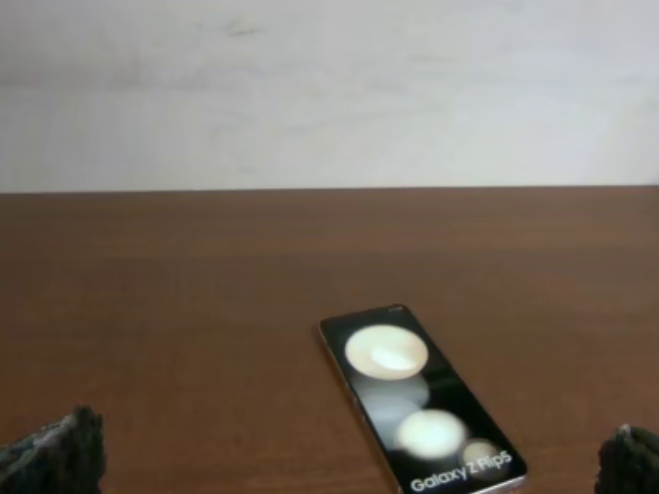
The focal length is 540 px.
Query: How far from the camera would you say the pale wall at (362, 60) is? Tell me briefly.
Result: Close to 55.9cm.
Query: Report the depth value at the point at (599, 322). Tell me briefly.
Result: Roughly 40.2cm from the viewpoint.
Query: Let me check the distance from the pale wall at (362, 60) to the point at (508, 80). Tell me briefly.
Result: Close to 15.8cm.
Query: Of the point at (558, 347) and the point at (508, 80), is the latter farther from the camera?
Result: Yes.
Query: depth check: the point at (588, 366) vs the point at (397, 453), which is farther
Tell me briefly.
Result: The point at (588, 366), by depth.
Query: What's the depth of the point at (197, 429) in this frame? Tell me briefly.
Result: Maybe 31.7cm.
